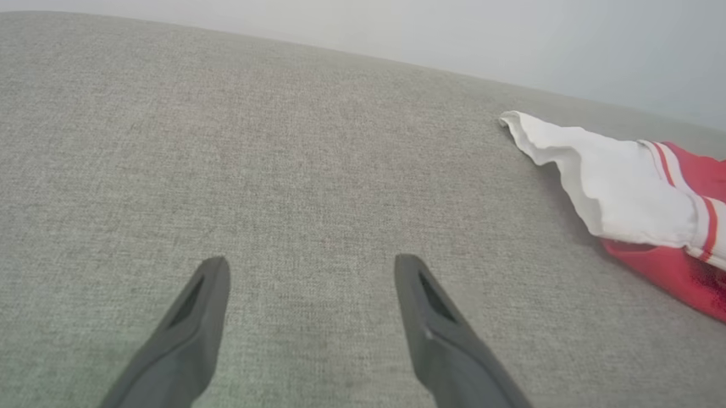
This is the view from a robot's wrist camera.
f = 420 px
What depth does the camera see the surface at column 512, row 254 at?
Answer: It's roughly 20.7cm from the lens.
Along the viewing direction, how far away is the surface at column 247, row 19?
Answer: I'd say 50.0cm.
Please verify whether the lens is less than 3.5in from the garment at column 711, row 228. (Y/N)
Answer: N
